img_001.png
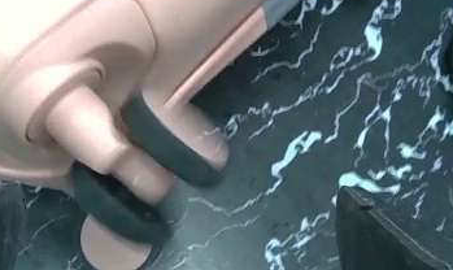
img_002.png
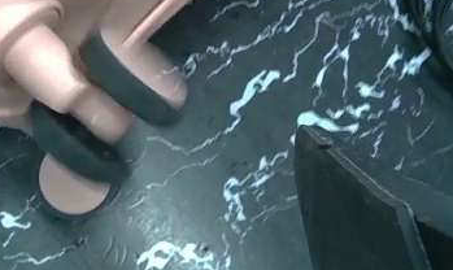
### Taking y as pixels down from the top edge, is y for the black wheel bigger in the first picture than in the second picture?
yes

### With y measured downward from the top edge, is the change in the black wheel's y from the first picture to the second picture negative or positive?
negative

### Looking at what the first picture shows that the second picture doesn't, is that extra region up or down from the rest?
up

